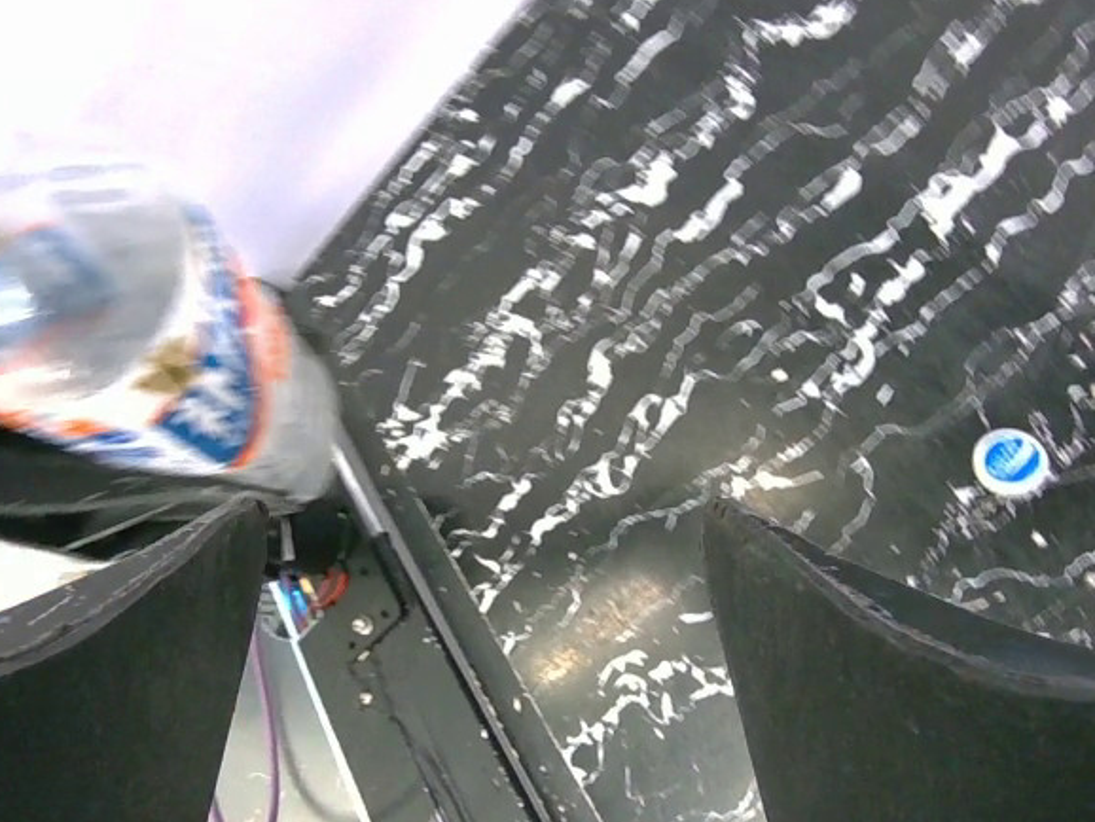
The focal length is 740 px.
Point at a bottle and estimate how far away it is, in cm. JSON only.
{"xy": [69, 300], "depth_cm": 15.0}
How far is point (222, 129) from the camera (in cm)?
64.2
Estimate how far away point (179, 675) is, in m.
0.105
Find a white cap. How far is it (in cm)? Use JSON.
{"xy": [1008, 455], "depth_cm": 37.4}
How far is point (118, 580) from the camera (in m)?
0.099
